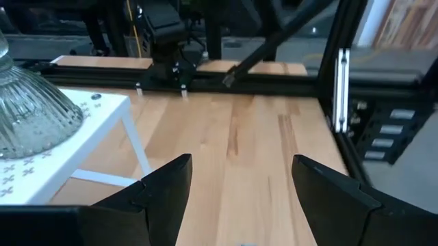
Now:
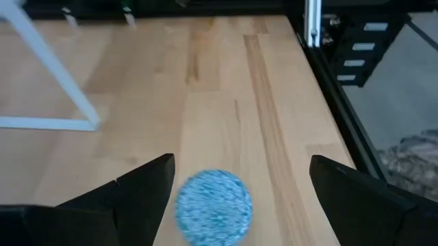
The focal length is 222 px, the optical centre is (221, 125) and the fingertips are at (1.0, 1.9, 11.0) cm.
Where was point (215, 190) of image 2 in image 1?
out of view
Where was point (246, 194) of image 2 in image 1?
out of view
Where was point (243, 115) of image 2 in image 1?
[274, 191]
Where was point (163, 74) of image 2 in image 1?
[208, 145]
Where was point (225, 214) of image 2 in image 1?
out of view
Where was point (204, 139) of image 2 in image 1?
[240, 212]
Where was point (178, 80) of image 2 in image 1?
[221, 153]
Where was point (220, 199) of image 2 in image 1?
out of view
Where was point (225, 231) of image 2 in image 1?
out of view
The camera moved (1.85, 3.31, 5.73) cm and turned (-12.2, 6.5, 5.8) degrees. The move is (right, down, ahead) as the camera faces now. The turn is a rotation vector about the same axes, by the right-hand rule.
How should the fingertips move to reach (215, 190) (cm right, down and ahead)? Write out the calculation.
In image 1: out of view, so can't triangulate
Estimated depth ≈ 17.8 cm
Right of the camera = (x - centre x) * depth / focal length = (215 - 221) * 17.8 / 222 = -0.5 cm
Down from the camera = (y - centre y) * depth / focal length = (190 - 125) * 17.8 / 222 = 5.2 cm
From the fingertips = (right, down, depth) - fingertips = (-0.5, 5.2, 17.8) - (1.0, 1.9, 11.0) = (-1.5, 3.3, 6.8) cm
If I closed now, would that point be between the fingertips? no
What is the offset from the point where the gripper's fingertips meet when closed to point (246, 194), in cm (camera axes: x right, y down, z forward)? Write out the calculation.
In image 1: out of view, so can't triangulate
Estimated depth ≈ 17.5 cm
Right of the camera = (x - centre x) * depth / focal length = (246 - 221) * 17.5 / 222 = 2.0 cm
Down from the camera = (y - centre y) * depth / focal length = (194 - 125) * 17.5 / 222 = 5.4 cm
From the fingertips = (right, down, depth) - fingertips = (2.0, 5.4, 17.5) - (1.0, 1.9, 11.0) = (1.0, 3.5, 6.5) cm
If I closed now, would that point be between the fingertips? no
